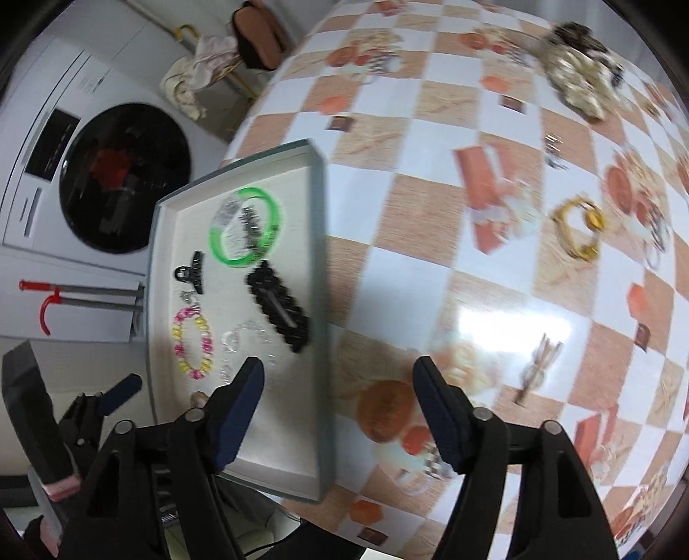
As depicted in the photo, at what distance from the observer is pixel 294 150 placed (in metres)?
0.205

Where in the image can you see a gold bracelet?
(579, 232)

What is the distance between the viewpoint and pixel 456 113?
0.187 metres

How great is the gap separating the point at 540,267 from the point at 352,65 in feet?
0.975

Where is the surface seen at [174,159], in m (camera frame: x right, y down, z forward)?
(-0.562, -0.465, 0.700)

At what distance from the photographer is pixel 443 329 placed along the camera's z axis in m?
0.177

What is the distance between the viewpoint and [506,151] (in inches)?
6.65

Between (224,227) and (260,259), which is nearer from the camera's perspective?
(260,259)

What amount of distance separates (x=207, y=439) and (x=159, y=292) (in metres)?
0.263

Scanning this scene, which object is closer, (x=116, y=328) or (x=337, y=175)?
(x=337, y=175)

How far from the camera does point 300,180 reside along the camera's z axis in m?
0.226

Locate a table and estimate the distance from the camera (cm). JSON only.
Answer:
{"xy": [430, 267], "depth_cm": 18.5}

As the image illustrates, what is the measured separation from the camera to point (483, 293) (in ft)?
0.556

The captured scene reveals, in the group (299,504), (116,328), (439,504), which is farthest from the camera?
(116,328)

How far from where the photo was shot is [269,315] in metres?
0.215

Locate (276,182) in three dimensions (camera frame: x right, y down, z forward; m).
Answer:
(-0.059, -0.107, 0.235)

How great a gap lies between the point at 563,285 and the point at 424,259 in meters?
0.115

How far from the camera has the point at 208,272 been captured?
0.250 meters

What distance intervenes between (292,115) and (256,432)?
33.1 centimetres
